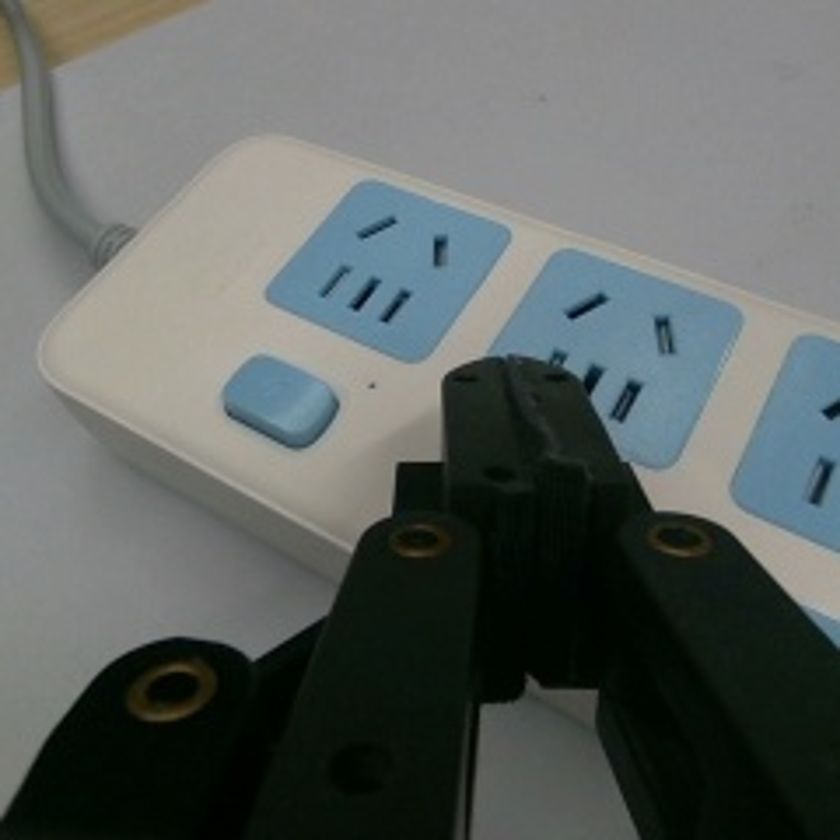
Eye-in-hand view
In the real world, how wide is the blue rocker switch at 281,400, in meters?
0.012 meters

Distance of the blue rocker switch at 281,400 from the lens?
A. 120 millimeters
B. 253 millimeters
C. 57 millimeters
A

